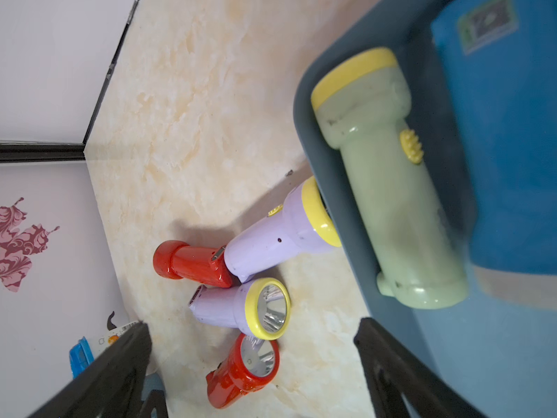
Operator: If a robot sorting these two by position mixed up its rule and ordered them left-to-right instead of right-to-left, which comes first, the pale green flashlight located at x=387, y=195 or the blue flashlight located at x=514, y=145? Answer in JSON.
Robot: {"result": "the pale green flashlight"}
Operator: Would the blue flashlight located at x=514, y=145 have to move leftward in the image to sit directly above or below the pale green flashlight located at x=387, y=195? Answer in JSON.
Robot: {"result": "yes"}
